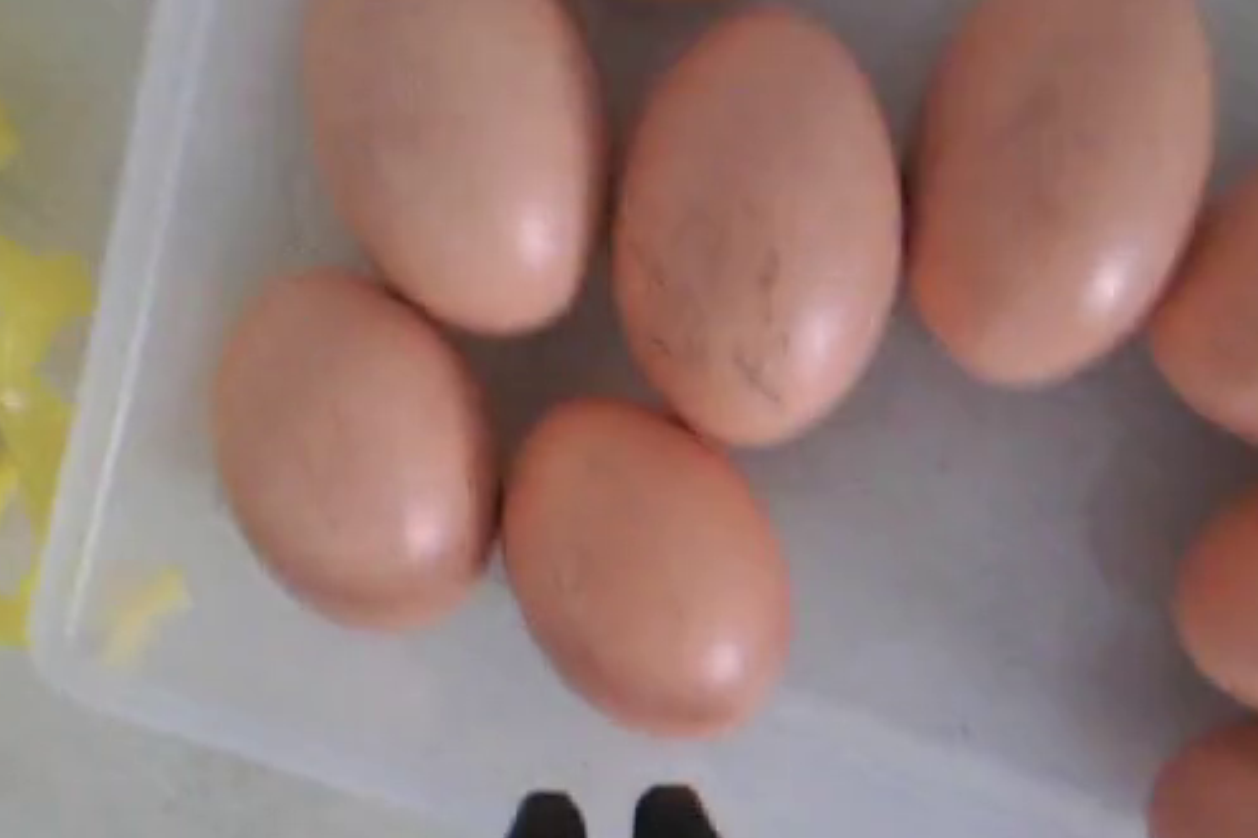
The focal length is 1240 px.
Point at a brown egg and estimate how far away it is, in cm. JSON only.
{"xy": [760, 218], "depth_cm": 16.9}
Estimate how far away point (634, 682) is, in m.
0.187
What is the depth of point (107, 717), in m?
0.241
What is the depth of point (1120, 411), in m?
0.220
